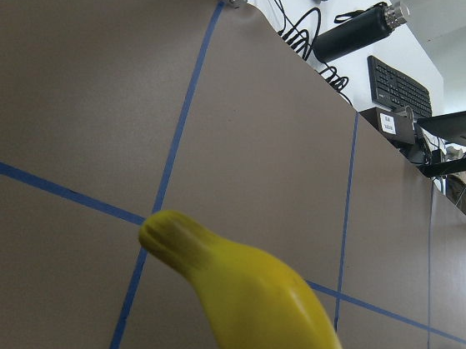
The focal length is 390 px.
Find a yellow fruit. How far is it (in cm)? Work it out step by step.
Pixel: (269, 321)
Edge pixels: (209, 319), (286, 265)
Size in the image = √((286 − 209)² + (319 − 265)²) = 94 px
Physical size ≈ 3.1 cm
Depth = focal length × physical size ÷ size in the image = 390 × 3.1 ÷ 94 = 12.9 cm
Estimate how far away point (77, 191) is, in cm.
39.6
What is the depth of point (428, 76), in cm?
154.5
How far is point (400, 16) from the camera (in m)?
0.834
